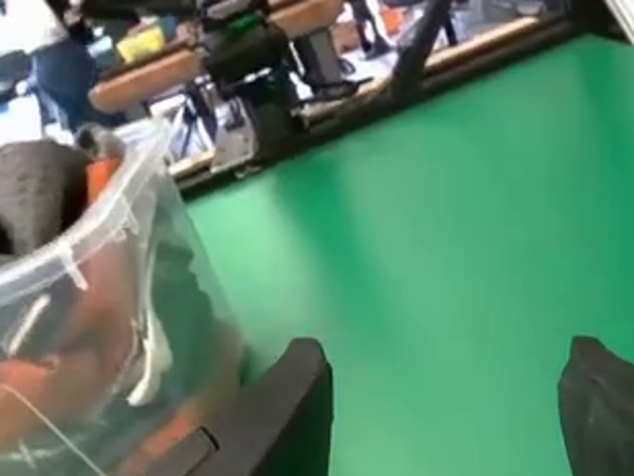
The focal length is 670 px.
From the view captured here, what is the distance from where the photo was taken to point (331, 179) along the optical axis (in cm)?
50.7

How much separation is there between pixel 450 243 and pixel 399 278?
0.122 ft

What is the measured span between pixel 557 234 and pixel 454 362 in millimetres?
99

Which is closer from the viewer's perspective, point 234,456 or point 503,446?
point 234,456

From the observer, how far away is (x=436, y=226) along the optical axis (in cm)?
39.2

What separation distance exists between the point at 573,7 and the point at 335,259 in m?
0.332

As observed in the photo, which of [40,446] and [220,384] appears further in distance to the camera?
[220,384]

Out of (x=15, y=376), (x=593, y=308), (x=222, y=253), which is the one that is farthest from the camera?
(x=222, y=253)

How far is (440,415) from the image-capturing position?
0.270 metres

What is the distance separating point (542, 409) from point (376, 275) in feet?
0.463

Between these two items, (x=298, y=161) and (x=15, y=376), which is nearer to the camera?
(x=15, y=376)

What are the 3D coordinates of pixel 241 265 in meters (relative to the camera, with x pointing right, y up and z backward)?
(-0.049, -0.019, -0.446)

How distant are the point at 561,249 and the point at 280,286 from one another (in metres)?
0.166

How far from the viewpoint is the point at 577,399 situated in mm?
91

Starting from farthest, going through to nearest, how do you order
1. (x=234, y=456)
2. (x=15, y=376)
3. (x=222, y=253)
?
(x=222, y=253) > (x=15, y=376) > (x=234, y=456)

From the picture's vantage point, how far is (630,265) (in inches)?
11.69

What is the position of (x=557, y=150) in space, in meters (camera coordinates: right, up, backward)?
(0.153, 0.055, -0.410)

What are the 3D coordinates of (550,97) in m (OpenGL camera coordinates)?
(0.172, 0.103, -0.476)

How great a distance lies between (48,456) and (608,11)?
52.7 cm

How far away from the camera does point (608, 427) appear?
0.267ft

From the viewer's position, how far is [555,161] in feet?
1.318

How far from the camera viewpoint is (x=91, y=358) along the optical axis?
0.223 meters

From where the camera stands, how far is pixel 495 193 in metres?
0.397
